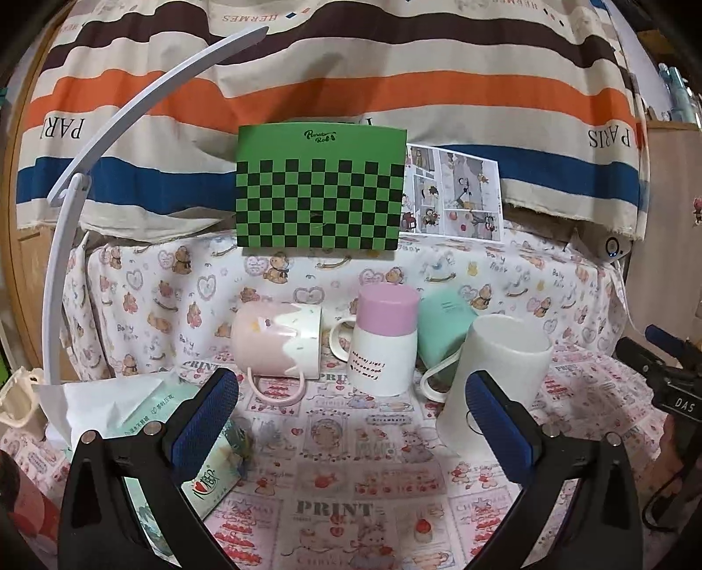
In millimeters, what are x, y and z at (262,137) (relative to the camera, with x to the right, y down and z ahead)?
(-87, -156, 228)

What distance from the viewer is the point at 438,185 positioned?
39.2cm

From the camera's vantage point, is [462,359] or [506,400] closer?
[506,400]

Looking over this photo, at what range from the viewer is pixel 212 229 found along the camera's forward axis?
0.331 meters

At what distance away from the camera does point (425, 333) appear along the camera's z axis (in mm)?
289

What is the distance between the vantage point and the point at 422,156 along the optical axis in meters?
0.389

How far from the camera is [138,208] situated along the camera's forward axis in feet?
0.852

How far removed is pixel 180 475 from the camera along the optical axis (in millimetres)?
54

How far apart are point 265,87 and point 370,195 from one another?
0.208 m

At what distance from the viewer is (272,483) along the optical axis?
0.160 metres

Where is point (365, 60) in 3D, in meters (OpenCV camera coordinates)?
(0.023, -0.332, 0.279)

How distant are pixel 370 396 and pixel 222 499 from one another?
0.182 meters

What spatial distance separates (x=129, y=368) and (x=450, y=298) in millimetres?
474

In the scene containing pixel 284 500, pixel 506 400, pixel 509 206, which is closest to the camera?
pixel 506 400

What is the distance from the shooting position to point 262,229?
0.874 feet

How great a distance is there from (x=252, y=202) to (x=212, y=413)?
22.6 cm

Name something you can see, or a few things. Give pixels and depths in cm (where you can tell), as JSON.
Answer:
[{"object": "pink lid", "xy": [388, 311], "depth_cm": 24.8}, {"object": "comic sheet", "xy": [456, 193], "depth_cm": 39.7}, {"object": "tissue pack", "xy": [212, 468], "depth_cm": 13.8}, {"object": "plain white cup", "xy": [496, 373]}, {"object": "green checkered box", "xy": [320, 189], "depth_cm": 25.5}, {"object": "mint green mug", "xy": [441, 333], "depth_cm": 27.0}]

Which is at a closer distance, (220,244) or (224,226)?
(220,244)
